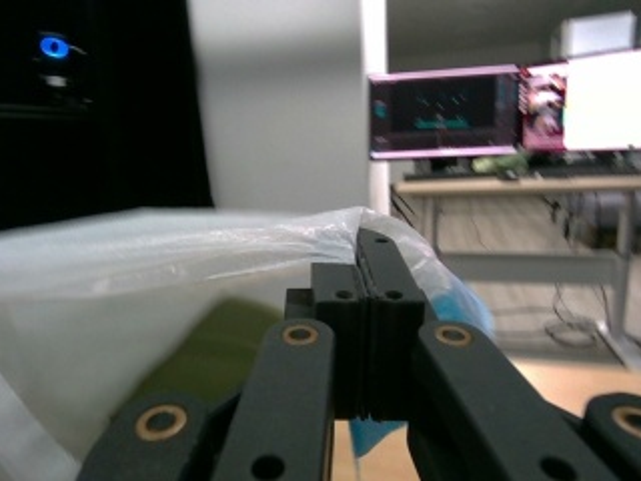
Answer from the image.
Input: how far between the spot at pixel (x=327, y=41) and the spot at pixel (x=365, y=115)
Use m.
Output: 0.331 m.
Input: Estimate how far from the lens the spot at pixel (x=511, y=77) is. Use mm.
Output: 1745 mm.
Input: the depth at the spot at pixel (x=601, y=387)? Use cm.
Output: 51.2 cm.
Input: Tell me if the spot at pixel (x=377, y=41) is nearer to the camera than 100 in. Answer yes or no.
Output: Yes.
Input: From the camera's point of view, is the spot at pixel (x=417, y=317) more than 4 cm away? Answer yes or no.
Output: Yes.
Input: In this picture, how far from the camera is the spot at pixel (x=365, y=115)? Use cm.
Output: 182.1 cm.
